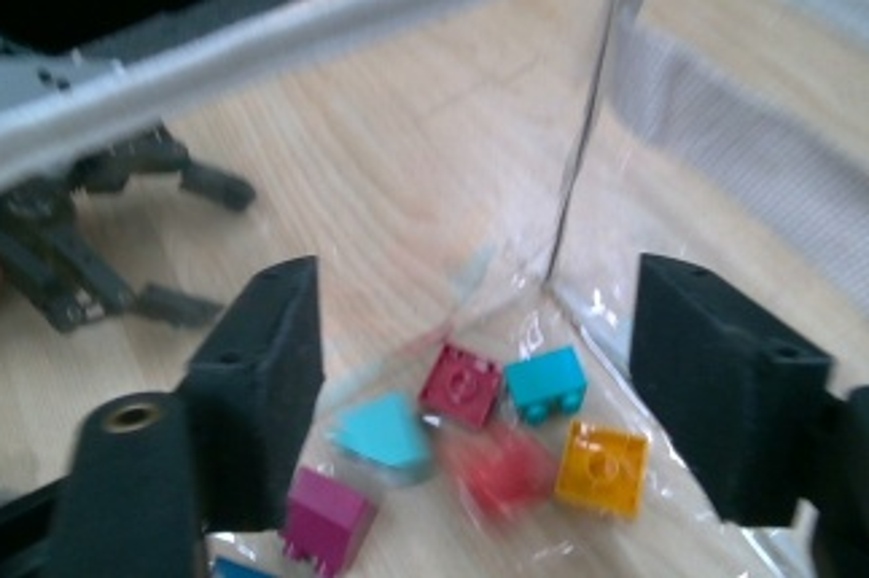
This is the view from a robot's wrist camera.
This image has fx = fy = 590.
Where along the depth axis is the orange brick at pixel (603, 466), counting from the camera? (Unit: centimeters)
About 23.7 centimeters.
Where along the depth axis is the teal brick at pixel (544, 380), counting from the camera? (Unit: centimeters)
About 24.6 centimeters.
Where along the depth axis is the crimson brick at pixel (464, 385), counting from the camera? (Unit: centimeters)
About 27.0 centimeters.
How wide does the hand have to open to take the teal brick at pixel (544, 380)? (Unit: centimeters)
It's about 3.3 centimeters across.
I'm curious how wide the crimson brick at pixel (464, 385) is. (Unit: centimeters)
Close to 3.2 centimeters.
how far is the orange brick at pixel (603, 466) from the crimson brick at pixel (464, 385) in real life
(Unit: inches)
I'd say 2.7 inches.
